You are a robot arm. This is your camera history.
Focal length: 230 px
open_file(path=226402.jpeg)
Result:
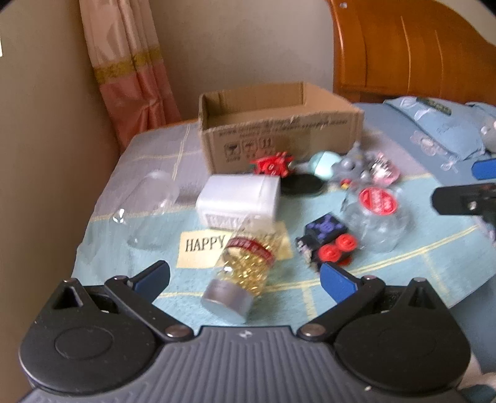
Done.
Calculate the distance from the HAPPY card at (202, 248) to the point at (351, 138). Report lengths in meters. 0.27
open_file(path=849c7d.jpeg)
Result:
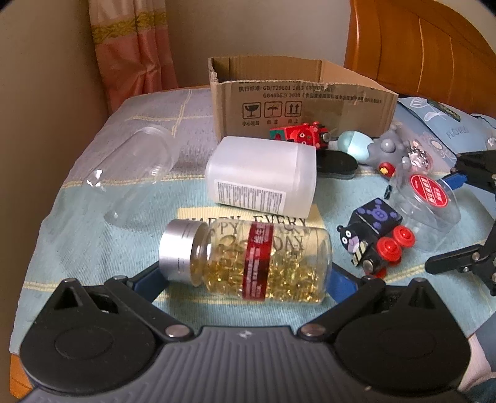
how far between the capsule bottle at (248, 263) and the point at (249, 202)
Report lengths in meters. 0.07
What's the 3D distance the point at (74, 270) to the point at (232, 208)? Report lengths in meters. 0.14
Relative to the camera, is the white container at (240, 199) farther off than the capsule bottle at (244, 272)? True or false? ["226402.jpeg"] True
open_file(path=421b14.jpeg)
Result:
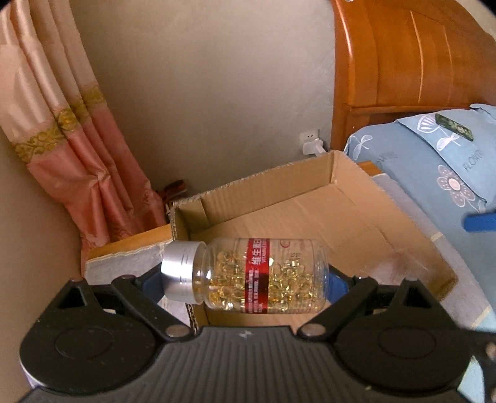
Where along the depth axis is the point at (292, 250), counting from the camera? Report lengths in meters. 0.12
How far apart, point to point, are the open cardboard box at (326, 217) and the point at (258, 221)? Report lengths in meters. 0.10
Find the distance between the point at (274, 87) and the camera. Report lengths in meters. 0.72
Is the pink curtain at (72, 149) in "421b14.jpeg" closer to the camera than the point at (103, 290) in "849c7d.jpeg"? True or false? False
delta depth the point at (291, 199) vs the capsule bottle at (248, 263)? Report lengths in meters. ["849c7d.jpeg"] 0.05
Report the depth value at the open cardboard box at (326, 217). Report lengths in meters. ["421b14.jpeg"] 0.31
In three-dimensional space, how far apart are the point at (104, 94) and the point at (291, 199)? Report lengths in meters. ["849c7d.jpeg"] 0.75
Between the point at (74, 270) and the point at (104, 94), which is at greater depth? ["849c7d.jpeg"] point at (104, 94)
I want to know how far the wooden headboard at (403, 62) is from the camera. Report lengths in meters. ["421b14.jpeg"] 0.53
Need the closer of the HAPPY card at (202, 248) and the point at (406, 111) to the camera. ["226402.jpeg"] HAPPY card at (202, 248)
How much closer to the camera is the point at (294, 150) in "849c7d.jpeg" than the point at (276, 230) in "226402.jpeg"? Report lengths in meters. 0.07
